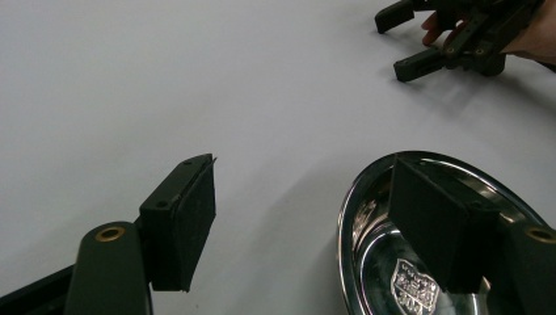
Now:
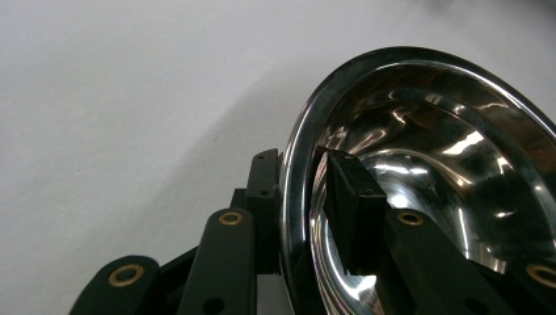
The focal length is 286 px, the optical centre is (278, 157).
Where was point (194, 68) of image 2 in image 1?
[275, 153]
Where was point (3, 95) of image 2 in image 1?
[168, 165]
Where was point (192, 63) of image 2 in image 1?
[273, 150]
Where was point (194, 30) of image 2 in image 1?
[276, 129]
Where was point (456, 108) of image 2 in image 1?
hidden
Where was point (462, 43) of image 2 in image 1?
[472, 141]
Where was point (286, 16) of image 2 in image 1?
[336, 120]
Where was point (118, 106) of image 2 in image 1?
[229, 175]
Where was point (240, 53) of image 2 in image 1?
[304, 144]
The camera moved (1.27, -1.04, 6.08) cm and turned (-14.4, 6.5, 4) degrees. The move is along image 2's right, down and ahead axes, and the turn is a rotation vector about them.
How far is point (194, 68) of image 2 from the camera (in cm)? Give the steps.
In image 1: (275, 153)
Lens distortion: small
Without the rotation = (275, 153) rotated by (14.4, -6.5, -4) degrees = (239, 80)
Disparity in x = 239 - 194 = 45 px
Pixels from centre = 239 - 278 = -39 px
Depth = (focal length * move right - pixels from centre * move ahead) / disparity = (286 * 1.27 - (-39) * 6.08) / 45 = (363.22 - (-237.12)) / 45 = 600.34 / 45 = 13.3 cm
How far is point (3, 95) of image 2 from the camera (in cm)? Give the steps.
In image 1: (168, 165)
Lens distortion: small
Without the rotation = (168, 165) rotated by (14.4, -6.5, -4) degrees = (124, 100)
Disparity in x = 124 - 3 = 121 px
Pixels from centre = 124 - 278 = -154 px
Depth = (focal length * move right - pixels from centre * move ahead) / disparity = (286 * 1.27 - (-154) * 6.08) / 121 = (363.22 - (-936.32)) / 121 = 1299.54 / 121 = 10.7 cm
